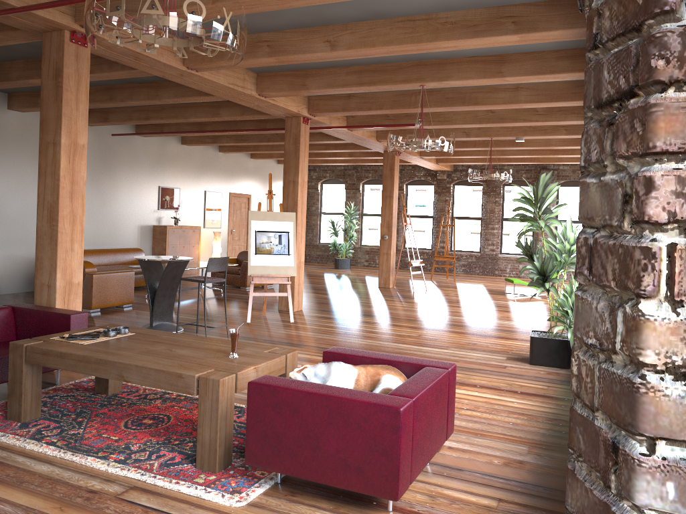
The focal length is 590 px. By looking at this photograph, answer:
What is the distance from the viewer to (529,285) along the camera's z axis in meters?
6.45

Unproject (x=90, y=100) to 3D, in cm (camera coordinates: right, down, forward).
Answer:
(-392, -201, 919)

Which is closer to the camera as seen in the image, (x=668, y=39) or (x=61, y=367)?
(x=668, y=39)

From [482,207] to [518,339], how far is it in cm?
1004

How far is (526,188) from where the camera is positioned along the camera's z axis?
55.7 feet

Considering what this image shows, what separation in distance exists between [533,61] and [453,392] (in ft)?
13.8

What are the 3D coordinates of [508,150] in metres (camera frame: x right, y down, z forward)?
(3.83, -1.82, 13.71)

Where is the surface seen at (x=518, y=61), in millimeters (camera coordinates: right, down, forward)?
(1923, -1850, 6514)

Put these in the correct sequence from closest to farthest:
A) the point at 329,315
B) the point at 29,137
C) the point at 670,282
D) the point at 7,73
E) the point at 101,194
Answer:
the point at 670,282, the point at 7,73, the point at 329,315, the point at 29,137, the point at 101,194

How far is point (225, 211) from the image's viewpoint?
1569cm

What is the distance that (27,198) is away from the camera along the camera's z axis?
1040 centimetres

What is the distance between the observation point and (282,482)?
3.29m

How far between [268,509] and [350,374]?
84cm

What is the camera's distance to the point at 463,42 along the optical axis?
17.6ft

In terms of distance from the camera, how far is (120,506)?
295cm

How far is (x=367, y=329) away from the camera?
8.09 meters

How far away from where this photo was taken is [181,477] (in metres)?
3.26

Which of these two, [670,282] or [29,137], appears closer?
[670,282]

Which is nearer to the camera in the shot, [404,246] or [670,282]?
[670,282]

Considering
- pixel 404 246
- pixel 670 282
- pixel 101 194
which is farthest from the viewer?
pixel 404 246

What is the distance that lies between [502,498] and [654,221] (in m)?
2.99

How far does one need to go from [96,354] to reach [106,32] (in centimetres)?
197

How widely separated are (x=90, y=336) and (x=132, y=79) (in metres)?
5.37
